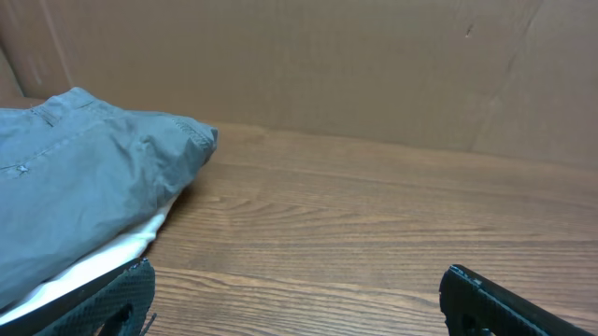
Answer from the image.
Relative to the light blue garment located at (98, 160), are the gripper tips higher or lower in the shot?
lower
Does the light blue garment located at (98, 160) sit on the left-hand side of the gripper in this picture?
yep
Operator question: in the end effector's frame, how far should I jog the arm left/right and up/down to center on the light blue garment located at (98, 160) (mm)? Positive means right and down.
-190, 45
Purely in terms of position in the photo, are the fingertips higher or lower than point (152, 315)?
higher
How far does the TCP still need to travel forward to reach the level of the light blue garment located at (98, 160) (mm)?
188
